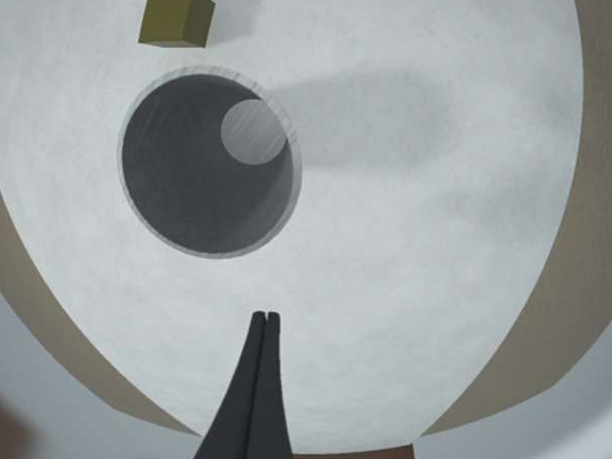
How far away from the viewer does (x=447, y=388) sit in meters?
0.382

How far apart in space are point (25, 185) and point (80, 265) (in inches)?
5.64

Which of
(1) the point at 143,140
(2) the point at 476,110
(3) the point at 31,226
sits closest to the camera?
(1) the point at 143,140

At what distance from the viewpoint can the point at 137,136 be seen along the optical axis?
3.31 inches

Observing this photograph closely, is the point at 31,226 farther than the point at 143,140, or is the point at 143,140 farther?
the point at 31,226

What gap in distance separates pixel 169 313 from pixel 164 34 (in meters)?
0.295

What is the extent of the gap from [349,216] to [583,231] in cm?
182.4

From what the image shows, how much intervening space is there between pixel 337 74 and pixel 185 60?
0.358 feet

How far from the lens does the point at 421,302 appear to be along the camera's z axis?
250 millimetres

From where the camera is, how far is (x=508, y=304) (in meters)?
0.258

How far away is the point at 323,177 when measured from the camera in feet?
0.609

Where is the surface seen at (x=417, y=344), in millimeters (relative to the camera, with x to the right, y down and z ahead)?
(150, 153, 292)

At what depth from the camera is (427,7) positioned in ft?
0.379

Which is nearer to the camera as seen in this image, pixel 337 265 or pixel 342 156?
pixel 342 156

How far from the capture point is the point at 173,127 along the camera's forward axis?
0.107 m

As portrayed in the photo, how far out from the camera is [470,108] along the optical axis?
151mm

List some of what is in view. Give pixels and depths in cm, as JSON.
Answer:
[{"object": "cup", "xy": [209, 161], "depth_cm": 15.0}, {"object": "block", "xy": [177, 19], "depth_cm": 9.8}]

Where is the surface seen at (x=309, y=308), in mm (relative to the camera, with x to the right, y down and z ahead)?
(4, 82, 256)
